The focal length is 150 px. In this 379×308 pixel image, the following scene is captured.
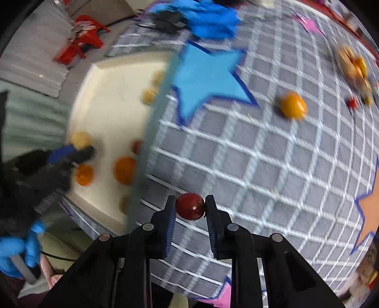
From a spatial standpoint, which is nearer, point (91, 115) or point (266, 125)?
point (266, 125)

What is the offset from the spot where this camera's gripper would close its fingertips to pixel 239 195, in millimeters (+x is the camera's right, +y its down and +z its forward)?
(65, 10, 49)

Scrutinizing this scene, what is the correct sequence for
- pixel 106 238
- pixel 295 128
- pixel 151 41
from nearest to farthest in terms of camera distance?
pixel 106 238
pixel 295 128
pixel 151 41

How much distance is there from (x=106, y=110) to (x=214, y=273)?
1.170 feet

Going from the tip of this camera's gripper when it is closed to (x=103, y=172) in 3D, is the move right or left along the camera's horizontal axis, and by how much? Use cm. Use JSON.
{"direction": "left", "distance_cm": 15.8}

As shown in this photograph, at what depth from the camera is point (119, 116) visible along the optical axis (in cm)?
23.8

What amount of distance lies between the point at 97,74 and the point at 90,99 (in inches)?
2.63

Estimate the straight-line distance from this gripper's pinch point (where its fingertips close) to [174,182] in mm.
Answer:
75

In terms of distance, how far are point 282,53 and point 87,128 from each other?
0.424 m

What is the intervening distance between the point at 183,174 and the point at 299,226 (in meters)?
0.193

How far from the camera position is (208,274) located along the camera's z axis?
0.179 metres

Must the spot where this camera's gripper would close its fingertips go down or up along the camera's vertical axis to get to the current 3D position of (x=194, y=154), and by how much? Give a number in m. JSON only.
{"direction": "up", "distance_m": 0.044}

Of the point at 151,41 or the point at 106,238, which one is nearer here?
the point at 106,238

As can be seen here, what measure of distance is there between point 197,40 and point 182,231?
1.083 ft

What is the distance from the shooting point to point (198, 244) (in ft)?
0.615

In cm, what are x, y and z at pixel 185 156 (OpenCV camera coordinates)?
(-0.4, -0.4, 19.9)

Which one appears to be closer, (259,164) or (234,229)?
(234,229)

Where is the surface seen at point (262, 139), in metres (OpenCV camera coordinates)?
(0.098, -0.027, 0.175)

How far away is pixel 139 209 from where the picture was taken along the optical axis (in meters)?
0.211

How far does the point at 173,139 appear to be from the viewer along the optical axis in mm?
205

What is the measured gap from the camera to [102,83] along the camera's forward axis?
26.3 cm

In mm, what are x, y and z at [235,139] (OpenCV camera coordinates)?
(62, -27, 184)

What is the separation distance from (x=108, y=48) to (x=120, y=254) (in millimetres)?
461

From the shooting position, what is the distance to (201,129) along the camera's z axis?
0.196m

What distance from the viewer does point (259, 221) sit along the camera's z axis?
167 mm

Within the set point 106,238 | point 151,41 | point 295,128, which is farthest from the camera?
point 151,41

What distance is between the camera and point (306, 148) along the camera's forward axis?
0.510 feet
